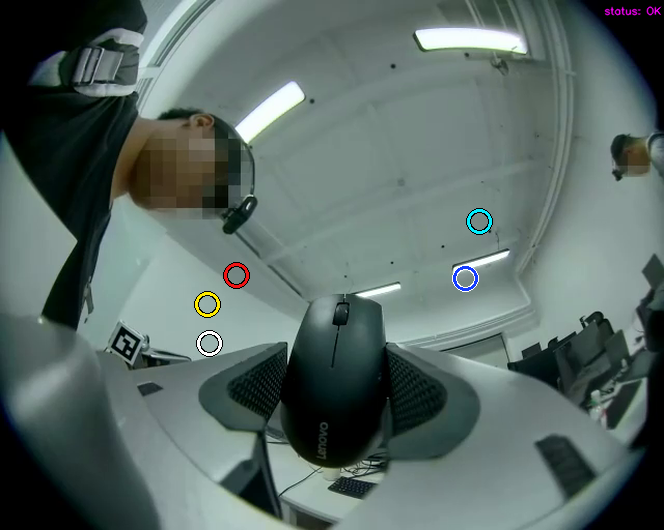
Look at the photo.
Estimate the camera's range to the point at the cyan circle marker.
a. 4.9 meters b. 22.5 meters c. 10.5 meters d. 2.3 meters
d
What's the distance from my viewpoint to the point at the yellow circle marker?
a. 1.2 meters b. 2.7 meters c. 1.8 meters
c
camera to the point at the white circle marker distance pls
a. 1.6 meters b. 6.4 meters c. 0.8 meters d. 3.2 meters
a
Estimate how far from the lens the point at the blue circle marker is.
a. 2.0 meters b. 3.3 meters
b
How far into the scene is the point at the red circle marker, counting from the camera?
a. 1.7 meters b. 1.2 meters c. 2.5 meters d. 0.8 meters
c
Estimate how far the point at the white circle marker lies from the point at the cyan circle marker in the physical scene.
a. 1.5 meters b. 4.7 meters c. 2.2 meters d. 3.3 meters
b
